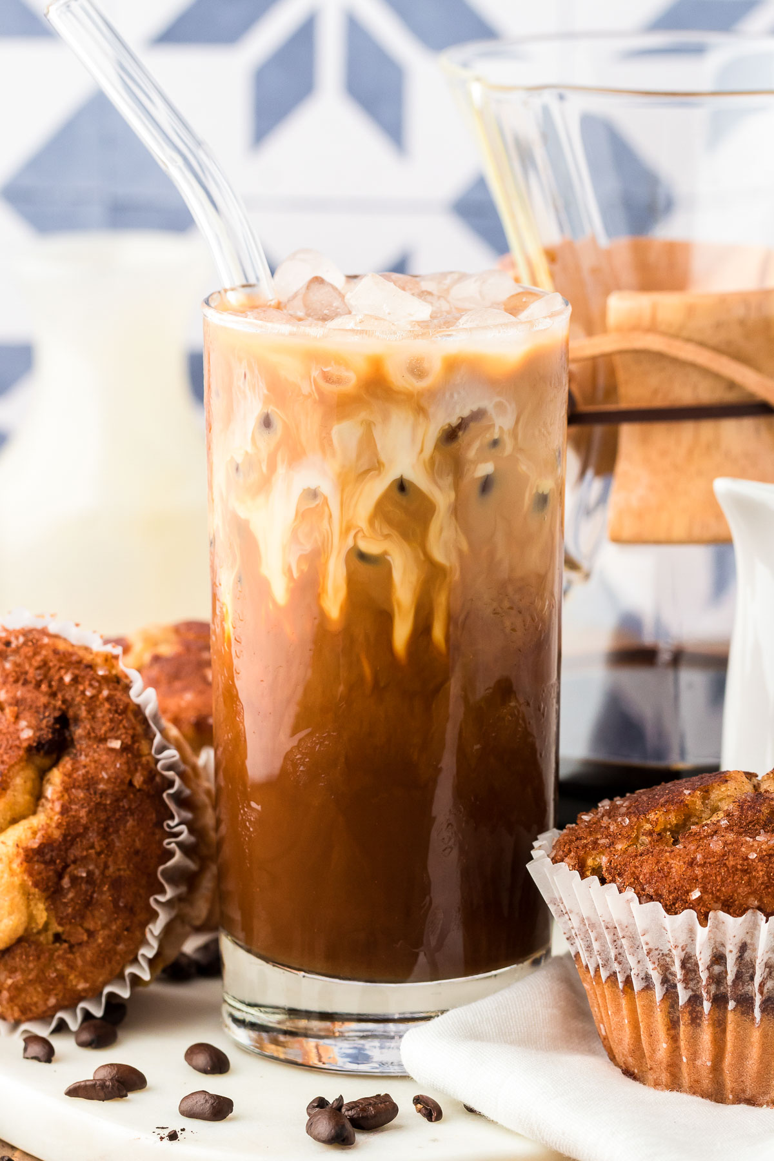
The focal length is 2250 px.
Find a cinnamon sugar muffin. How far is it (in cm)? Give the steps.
Location: (177, 674)
Edge pixels: (155, 625), (207, 744)
Size in the image = √((207 - 155)² + (744 - 625)²) = 130 px
True size ≈ 2.9 cm
Distance from the camera = focal length × true size / size in the image = 2250 × 2.9 / 130 = 50.2 cm
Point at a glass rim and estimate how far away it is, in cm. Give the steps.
Location: (383, 336)
Edge pixels: (202, 311), (567, 322)
Size in the image = √((567 - 202)² + (322 - 311)²) = 365 px
True size ≈ 6.5 cm
Distance from the camera = focal length × true size / size in the image = 2250 × 6.5 / 365 = 40.1 cm
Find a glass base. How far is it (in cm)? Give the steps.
Location: (339, 1011)
Edge pixels: (223, 1014), (545, 958)
Size in the image = √((545 - 223)² + (1014 - 958)²) = 327 px
True size ≈ 6.1 cm
Distance from the camera = focal length × true size / size in the image = 2250 × 6.1 / 327 = 42.0 cm
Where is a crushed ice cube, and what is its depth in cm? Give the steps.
Location: (387, 302)
Edge pixels: (348, 290), (429, 315)
Size in the image = √((429 - 348)² + (315 - 290)²) = 85 px
True size ≈ 1.5 cm
Distance from the camera = focal length × true size / size in the image = 2250 × 1.5 / 85 = 39.7 cm
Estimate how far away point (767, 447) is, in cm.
50.0
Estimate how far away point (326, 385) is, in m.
0.40
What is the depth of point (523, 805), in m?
0.42
